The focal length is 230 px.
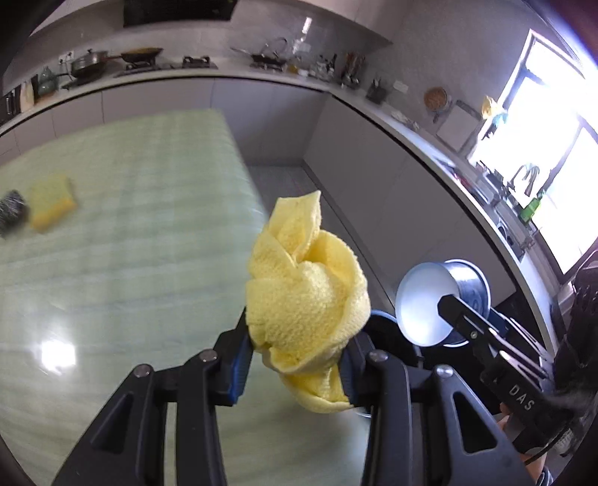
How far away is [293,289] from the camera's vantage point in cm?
9.2

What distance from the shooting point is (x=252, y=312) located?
9.4cm

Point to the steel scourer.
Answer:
[11, 215]

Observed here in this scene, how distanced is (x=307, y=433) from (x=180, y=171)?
0.31 meters

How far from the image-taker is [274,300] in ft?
0.30

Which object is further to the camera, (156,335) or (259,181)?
(259,181)

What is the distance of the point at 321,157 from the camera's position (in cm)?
167.4

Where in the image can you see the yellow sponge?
(50,202)

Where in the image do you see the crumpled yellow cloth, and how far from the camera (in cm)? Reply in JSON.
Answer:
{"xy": [304, 295], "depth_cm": 8.9}

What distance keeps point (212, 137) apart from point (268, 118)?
4.463 ft

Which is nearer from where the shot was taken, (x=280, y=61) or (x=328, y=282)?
(x=328, y=282)

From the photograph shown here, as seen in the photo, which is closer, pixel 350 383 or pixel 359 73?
pixel 350 383

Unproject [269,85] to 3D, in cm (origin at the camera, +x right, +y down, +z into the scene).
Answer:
(-15.0, -112.8, 121.5)

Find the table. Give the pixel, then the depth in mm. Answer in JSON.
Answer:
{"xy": [123, 232], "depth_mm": 184}

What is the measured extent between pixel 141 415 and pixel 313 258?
98 millimetres

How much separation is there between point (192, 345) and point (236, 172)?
0.22 m

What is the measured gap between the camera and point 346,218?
1.57 m

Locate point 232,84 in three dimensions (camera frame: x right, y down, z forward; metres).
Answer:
(-0.381, -1.084, 1.118)

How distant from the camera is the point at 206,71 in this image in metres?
0.99

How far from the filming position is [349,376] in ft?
0.24

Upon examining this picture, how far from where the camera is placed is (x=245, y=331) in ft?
0.30
